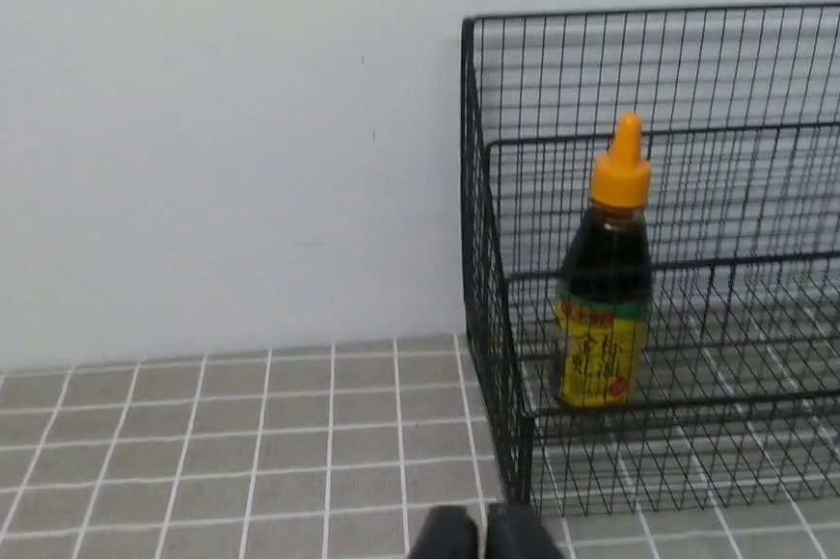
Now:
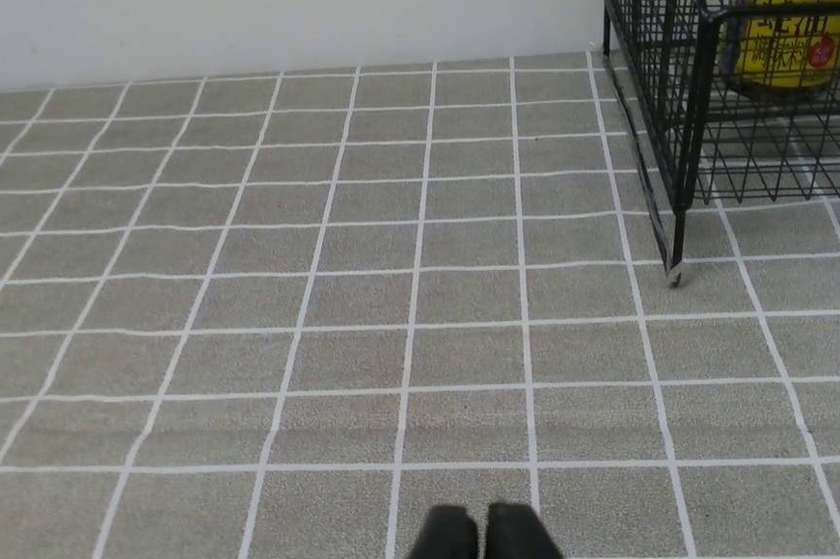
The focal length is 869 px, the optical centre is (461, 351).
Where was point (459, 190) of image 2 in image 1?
[357, 479]
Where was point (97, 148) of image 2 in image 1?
[48, 442]
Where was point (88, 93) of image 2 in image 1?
[35, 380]
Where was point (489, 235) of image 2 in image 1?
[381, 525]
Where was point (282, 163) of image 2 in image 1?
[209, 454]
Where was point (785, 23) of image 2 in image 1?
[590, 368]
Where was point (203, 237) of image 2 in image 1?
[146, 536]
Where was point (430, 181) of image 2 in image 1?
[333, 470]
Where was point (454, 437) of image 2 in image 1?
out of view
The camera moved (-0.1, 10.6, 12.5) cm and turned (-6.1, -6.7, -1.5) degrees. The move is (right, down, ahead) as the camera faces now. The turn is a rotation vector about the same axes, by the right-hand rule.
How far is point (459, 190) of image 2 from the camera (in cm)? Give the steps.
In image 1: (357, 479)
Lens distortion: small
With the camera's turn undone = (357, 479) rotated by (6.1, 6.7, 1.5) degrees = (458, 384)
Disparity in y = 384 - 190 = 194 px
Pixels from centre = 384 - 351 = 33 px
Depth = (focal length * move down - pixels from centre * move ahead) / disparity = (869 * 10.6 - 33 * 12.5) / 194 = (9211.4 - 412.5) / 194 = 8798.9 / 194 = 45.4 cm
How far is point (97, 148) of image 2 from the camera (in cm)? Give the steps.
In image 1: (48, 442)
Lens distortion: small
With the camera's turn undone = (48, 442) rotated by (6.1, 6.7, 1.5) degrees = (167, 338)
Disparity in y = 338 - 148 = 190 px
Pixels from centre = 338 - 351 = -13 px
Depth = (focal length * move down - pixels from centre * move ahead) / disparity = (869 * 10.6 - (-13) * 12.5) / 190 = (9211.4 - (-162.5)) / 190 = 9373.9 / 190 = 49.3 cm
